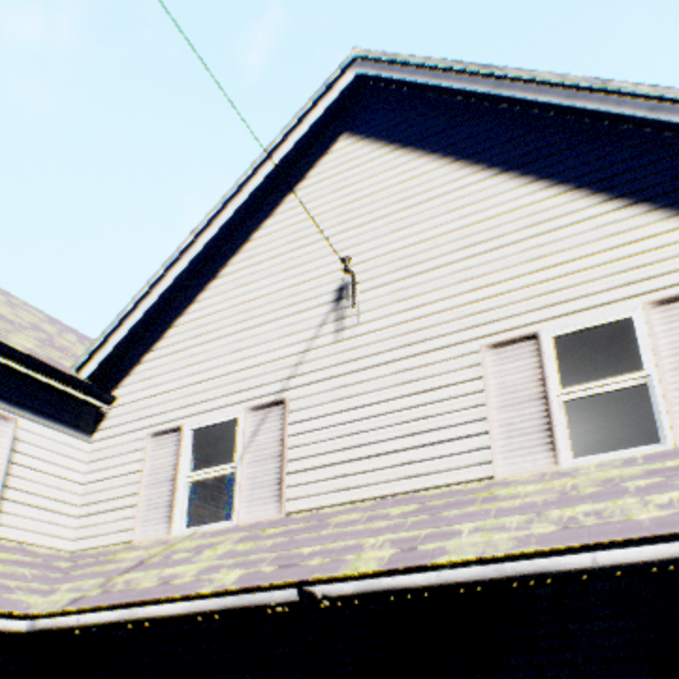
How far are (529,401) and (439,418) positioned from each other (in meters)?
1.02

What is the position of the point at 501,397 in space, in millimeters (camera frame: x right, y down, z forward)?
(1751, 641, 6294)

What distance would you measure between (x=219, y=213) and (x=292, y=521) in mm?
5066

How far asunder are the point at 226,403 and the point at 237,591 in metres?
3.37

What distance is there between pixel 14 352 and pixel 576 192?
7362 mm

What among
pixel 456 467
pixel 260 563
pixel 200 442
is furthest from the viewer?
pixel 200 442

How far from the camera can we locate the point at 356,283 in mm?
8017

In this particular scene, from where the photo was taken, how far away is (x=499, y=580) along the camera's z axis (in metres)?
4.09

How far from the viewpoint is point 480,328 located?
22.5 feet

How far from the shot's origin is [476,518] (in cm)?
511

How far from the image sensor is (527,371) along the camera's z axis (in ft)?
20.6

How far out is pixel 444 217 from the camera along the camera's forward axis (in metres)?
7.95

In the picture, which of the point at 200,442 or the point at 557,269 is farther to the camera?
the point at 200,442

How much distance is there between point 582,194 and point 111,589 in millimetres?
6887

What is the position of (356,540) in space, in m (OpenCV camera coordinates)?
(0.17, 1.93, 5.54)

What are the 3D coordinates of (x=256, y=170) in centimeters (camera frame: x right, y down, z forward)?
(-117, -245, 970)

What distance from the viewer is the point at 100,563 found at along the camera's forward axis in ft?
25.1

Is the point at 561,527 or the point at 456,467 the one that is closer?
the point at 561,527

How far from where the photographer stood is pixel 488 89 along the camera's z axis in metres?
8.02

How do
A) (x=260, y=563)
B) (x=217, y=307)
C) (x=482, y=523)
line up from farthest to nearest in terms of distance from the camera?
(x=217, y=307), (x=260, y=563), (x=482, y=523)

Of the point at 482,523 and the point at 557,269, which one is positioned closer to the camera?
the point at 482,523

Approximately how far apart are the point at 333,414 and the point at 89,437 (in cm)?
432

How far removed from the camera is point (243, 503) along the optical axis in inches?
292
